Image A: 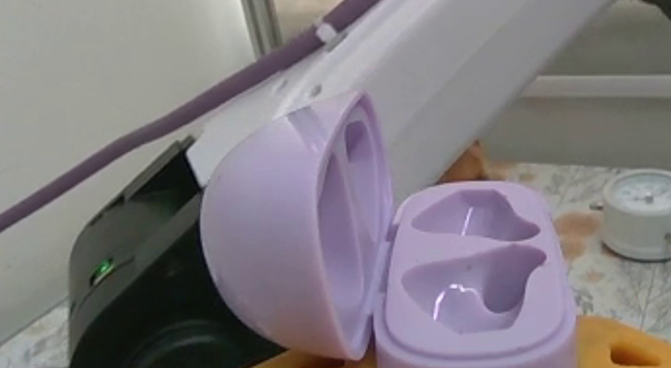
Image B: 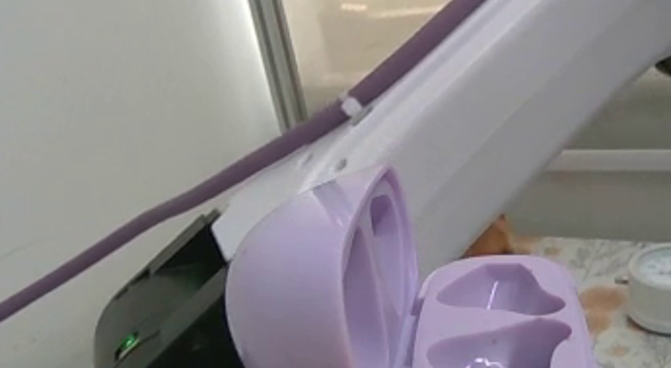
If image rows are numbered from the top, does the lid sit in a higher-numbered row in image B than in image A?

yes

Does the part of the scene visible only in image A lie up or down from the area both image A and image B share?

down

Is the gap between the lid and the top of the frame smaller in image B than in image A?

no

